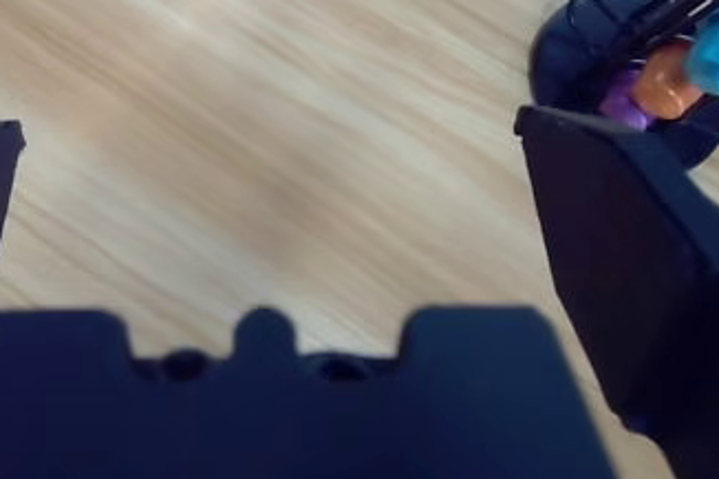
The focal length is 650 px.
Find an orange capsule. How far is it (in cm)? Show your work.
Location: (662, 89)
Edges: (649, 55), (692, 103)
Size in the image = sqrt((692 - 649)^2 + (103 - 55)^2) = 64 px
True size ≈ 2.8 cm
Distance = focal length * true size / size in the image = 650 * 2.8 / 64 = 28.4 cm
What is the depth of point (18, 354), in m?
0.060
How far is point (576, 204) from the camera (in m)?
0.105
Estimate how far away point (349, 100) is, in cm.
35.2
